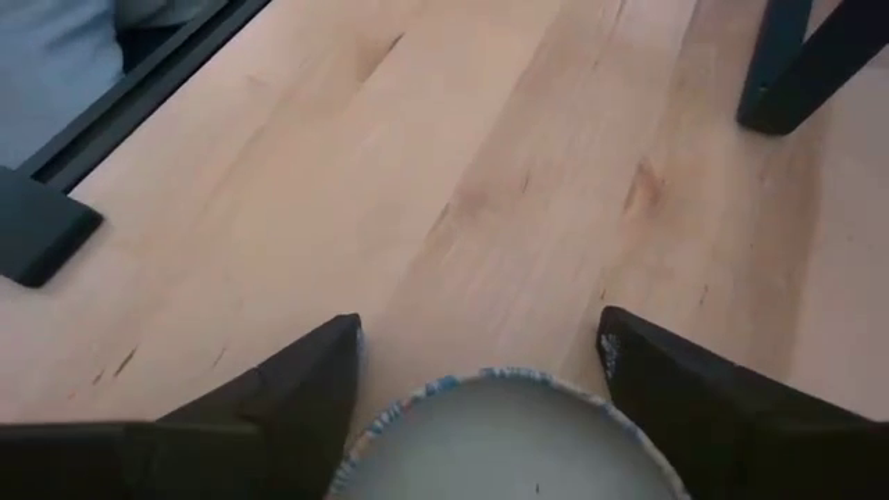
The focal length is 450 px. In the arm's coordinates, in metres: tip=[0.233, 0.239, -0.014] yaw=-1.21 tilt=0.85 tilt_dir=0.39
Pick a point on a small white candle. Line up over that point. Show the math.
Small white candle: pixel (507, 438)
Where the gripper would land: (483, 330)
Error right in the picture ≈ 0.001 m
Error up in the picture ≈ -0.028 m
Picture right, in the arm's axes = (cos(yaw), sin(yaw)) = (cos(-1.21), sin(-1.21)) = (0.353, -0.936)
Picture up, in the arm's axes = (-sin(yaw), cos(yaw)) = (0.936, 0.353)
Move = error right · picture right + error up · picture up = 0.001 · (0.353, -0.936) + (-0.028) · (0.936, 0.353) = (-0.026, -0.011) m
New position = tip + move = (0.233, 0.239) + (-0.026, -0.011) = (0.207, 0.228) m
Distance to move = √((-0.026)² + (-0.011)²) = 0.028 m
Already lined up (within 0.02 m)? 0.028 ≥ 0.02, so no
